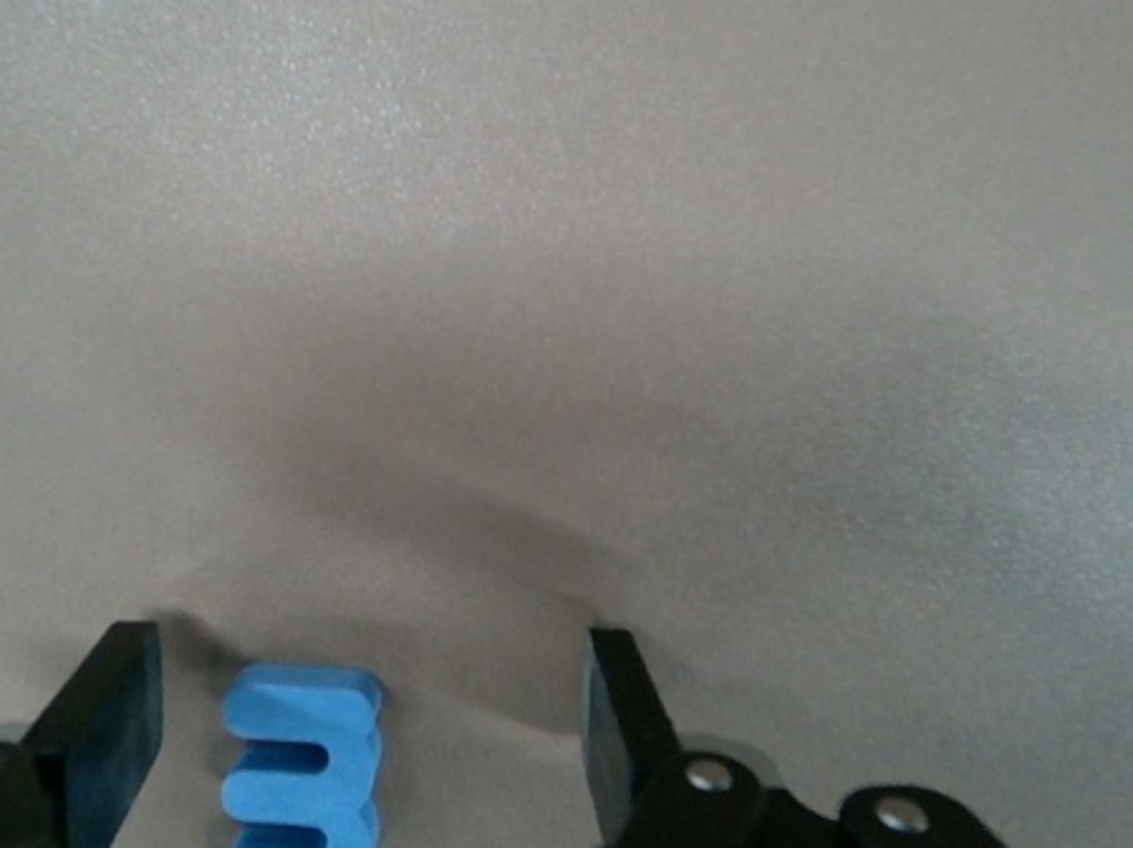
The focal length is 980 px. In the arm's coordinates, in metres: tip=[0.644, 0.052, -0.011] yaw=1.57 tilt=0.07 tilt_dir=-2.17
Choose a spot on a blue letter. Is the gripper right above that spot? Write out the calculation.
Blue letter: pixel (301, 783)
Going straight down, the gripper lands at: (370, 696)
Error right in the image ≈ -0.009 m
Error up in the image ≈ -0.008 m
Image right, in the arm's axes = (cos(yaw), sin(yaw)) = (cos(1.57), sin(1.57)) = (0.001, 1.000)
Image up, in the arm's axes = (-sin(yaw), cos(yaw)) = (-1.000, 0.001)
Move = error right × image right + error up × image up = -0.009 × (0.001, 1.000) + (-0.008) × (-1.000, 0.001) = (0.008, -0.009) m
Target = tip + move = (0.644, 0.052) + (0.008, -0.009) = (0.652, 0.043) m
Length of the move = √(0.008² + (-0.009)²) = 0.012 m
Lined up (within 0.02 m)? 0.012 < 0.02, so yes
